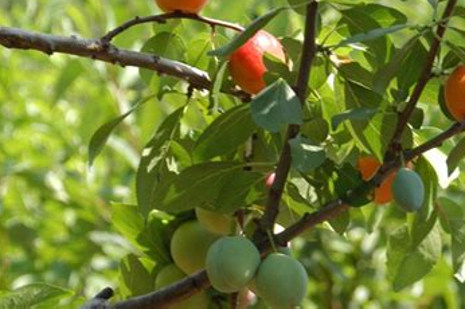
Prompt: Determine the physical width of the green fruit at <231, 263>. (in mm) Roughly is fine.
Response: Approx. 32 mm.

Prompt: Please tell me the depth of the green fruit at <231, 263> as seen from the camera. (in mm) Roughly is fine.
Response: Approx. 875 mm.

